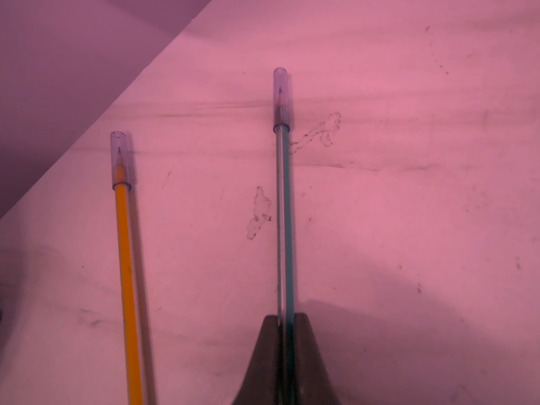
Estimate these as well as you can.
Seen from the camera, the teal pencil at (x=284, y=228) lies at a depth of 0.116 metres.
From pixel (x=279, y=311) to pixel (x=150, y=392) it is 0.068 metres.
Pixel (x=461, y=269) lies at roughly 0.091 metres from the camera.
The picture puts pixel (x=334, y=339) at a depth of 0.095 metres.
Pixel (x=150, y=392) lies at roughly 0.108 metres from the camera.
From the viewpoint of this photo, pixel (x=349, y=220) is 0.111 metres away.
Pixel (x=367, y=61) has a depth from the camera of 0.146 metres.
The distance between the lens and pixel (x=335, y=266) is 0.105 metres.
